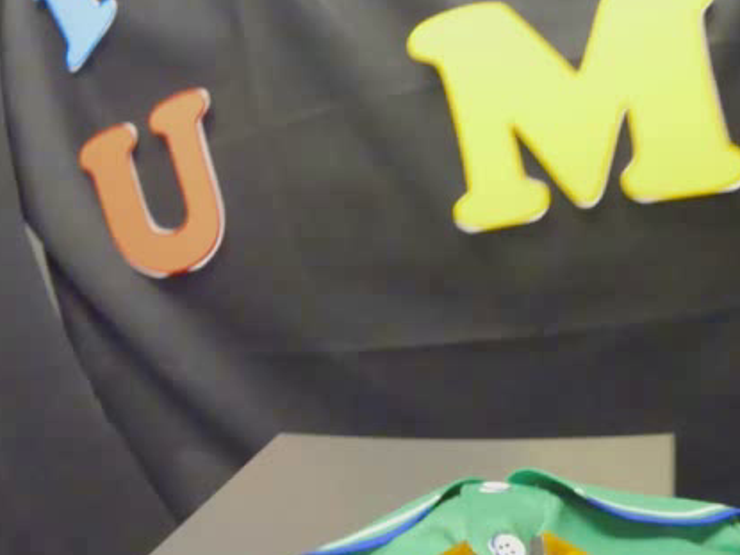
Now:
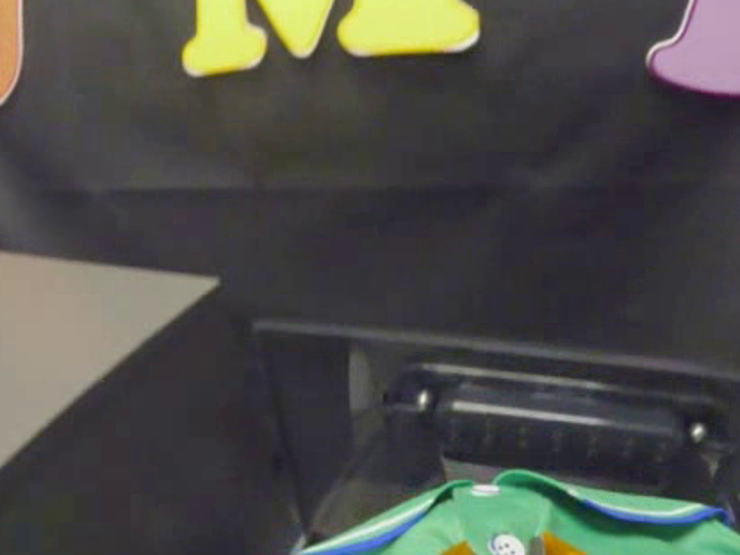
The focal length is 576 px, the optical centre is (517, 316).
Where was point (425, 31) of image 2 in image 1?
[704, 174]
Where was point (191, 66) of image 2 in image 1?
[465, 223]
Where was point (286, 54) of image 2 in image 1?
[569, 206]
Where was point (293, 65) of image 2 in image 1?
[575, 215]
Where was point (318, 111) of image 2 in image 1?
[599, 256]
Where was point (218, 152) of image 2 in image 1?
[498, 302]
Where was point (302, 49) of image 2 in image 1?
[587, 200]
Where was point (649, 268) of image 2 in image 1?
out of view
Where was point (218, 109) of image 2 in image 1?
[490, 262]
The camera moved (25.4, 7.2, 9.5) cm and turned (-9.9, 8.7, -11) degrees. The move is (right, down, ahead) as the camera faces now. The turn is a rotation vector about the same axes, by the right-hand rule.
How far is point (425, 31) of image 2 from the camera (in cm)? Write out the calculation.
In image 1: (704, 174)
Lens distortion: too large to triangulate
Estimated depth ~ 52.9 cm
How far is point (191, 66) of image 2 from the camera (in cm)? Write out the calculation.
In image 1: (465, 223)
Lens distortion: too large to triangulate
Estimated depth ~ 54.8 cm
